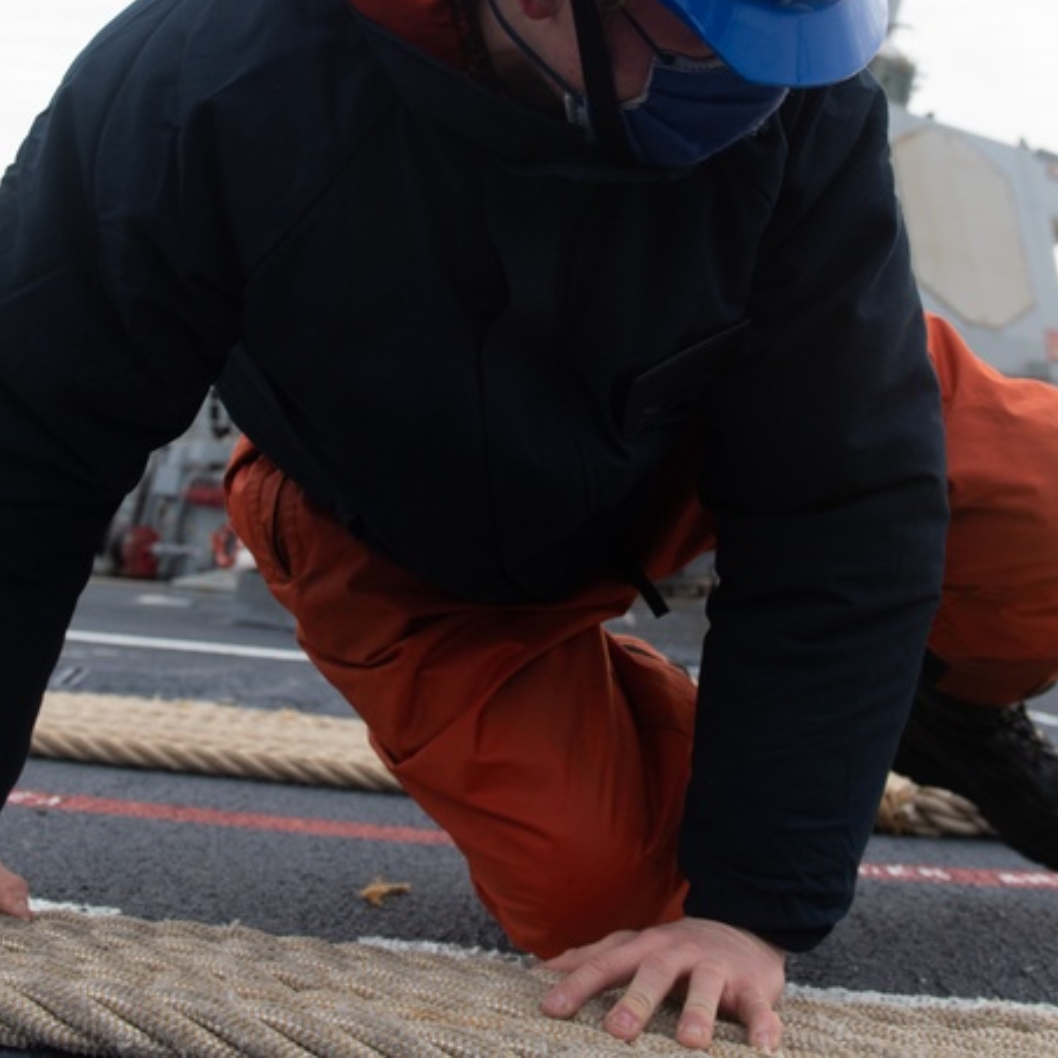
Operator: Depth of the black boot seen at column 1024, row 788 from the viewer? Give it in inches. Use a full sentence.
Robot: Relative to the camera, the black boot seen at column 1024, row 788 sits at a depth of 62.2 in.
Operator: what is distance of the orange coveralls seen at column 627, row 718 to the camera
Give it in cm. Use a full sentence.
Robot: The distance between the lens and the orange coveralls seen at column 627, row 718 is 139.8 cm.
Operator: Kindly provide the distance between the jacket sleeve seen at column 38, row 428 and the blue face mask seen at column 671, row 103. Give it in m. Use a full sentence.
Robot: The distance separating the jacket sleeve seen at column 38, row 428 and the blue face mask seen at column 671, row 103 is roughly 0.428 m.
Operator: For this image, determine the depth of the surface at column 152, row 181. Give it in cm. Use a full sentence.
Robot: The z-distance from the camera to the surface at column 152, row 181 is 114.3 cm.
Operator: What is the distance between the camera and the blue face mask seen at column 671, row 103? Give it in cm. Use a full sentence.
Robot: The distance between the lens and the blue face mask seen at column 671, row 103 is 108.5 cm.
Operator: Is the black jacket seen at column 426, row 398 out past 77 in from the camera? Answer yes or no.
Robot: No.
